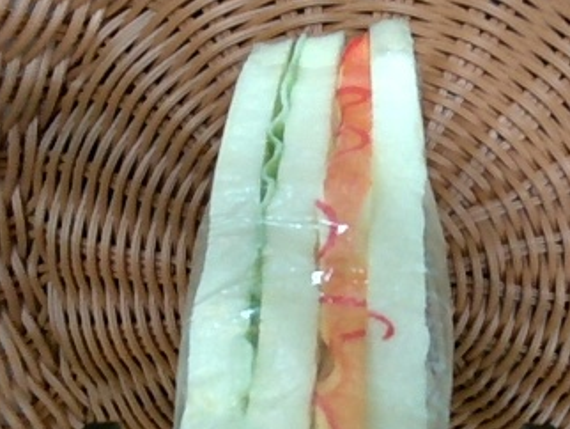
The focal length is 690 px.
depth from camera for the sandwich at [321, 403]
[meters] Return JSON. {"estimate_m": 0.129}
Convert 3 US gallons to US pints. 24 pints
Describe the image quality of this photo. The picture is somewhat soft and low in resolution, with small bright glare spots near the middle.
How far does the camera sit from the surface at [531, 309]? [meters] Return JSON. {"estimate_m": 0.210}
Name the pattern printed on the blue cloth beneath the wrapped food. There is no blue cloth under it; the surface is brown woven wicker.
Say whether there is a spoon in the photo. No, there is no spoon in view.
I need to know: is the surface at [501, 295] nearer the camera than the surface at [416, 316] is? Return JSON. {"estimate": false}
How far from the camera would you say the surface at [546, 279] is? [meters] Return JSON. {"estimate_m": 0.206}
